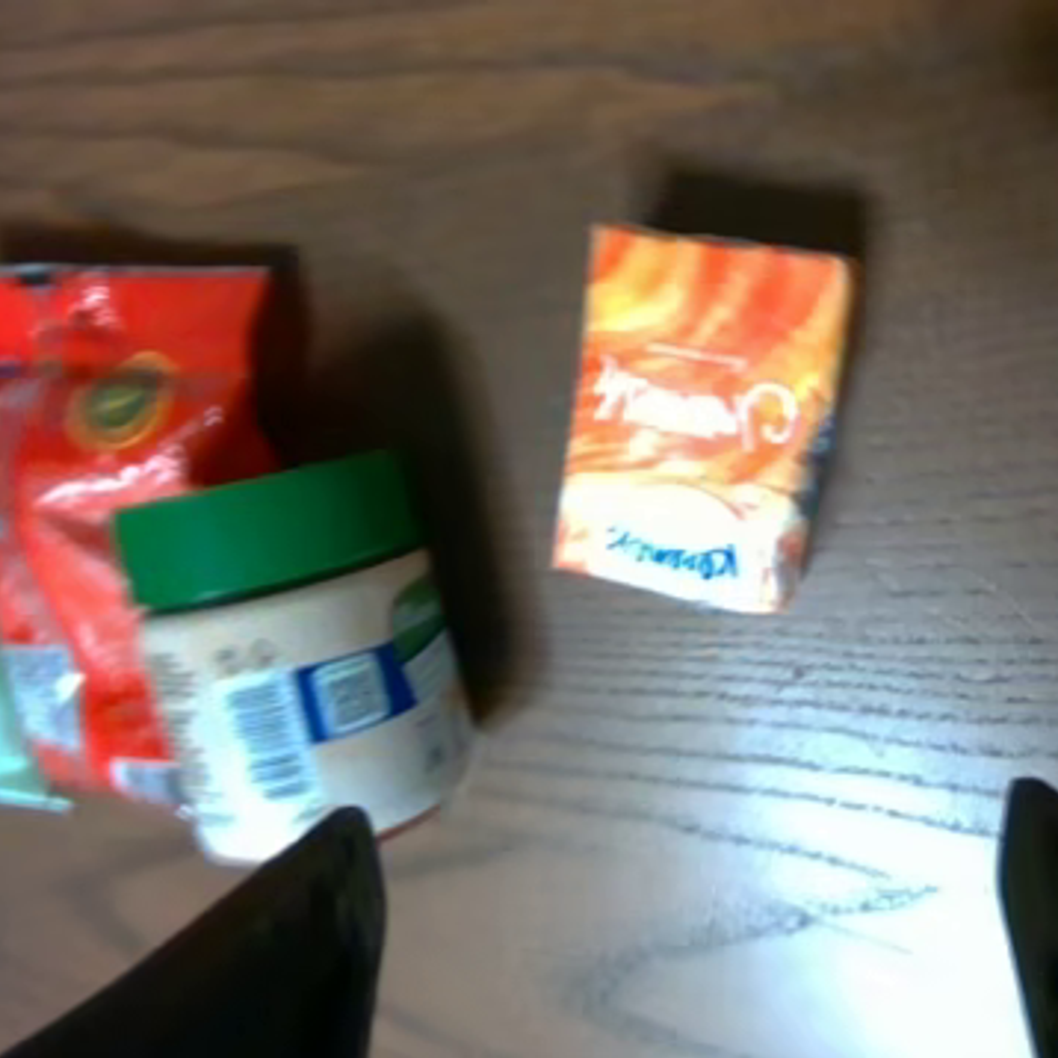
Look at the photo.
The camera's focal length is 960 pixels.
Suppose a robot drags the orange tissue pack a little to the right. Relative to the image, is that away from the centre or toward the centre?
away from the centre
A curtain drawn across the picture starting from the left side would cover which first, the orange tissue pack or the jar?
the jar
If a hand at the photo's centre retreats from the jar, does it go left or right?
right
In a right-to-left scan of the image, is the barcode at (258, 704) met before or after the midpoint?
after
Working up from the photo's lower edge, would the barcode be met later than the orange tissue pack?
no
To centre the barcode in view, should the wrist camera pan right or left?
left
